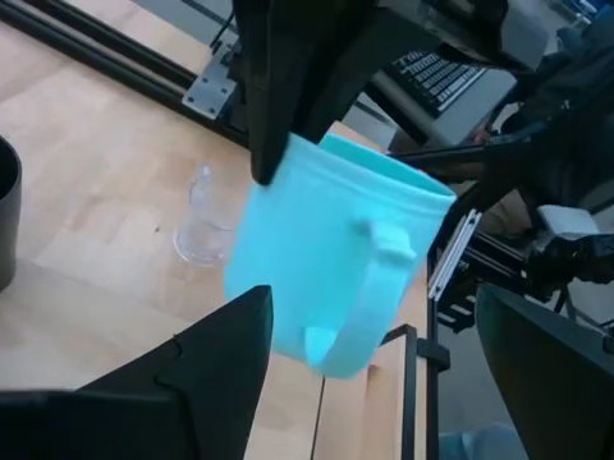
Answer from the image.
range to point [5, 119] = 0.48 metres
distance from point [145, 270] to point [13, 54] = 0.32 metres
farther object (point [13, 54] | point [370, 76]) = Point [13, 54]
